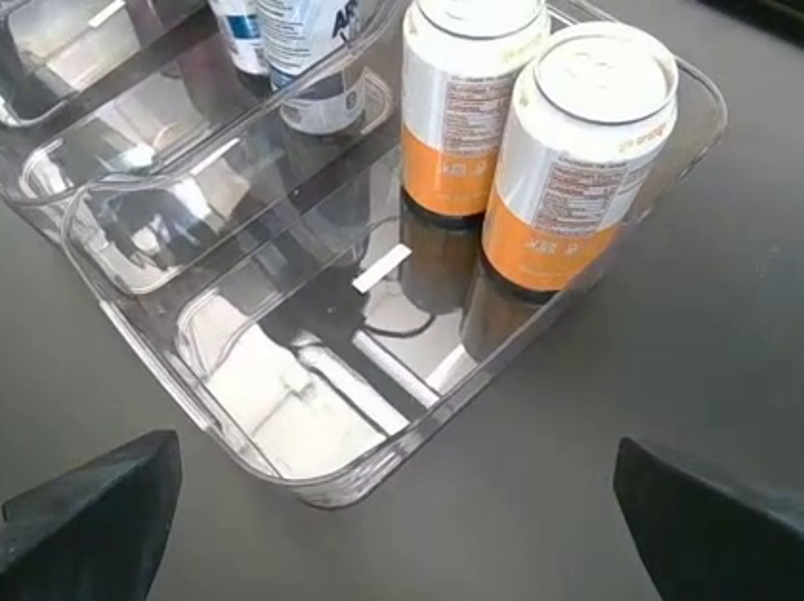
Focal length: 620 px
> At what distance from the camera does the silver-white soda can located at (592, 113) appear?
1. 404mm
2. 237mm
2. 237mm
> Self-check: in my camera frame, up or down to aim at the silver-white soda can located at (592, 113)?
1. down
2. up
2. up
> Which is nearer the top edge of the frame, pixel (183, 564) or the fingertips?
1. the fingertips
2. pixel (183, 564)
1. the fingertips
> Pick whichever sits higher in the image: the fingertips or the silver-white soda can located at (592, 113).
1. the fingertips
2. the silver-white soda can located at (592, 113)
2. the silver-white soda can located at (592, 113)
